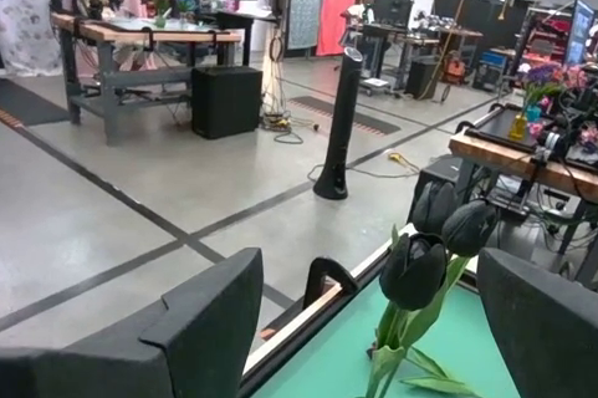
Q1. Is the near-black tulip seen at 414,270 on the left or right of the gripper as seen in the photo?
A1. right

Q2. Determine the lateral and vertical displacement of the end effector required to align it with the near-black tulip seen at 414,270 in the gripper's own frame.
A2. 31 mm to the right and 57 mm down

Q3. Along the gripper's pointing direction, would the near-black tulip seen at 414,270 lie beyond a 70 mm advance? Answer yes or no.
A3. yes

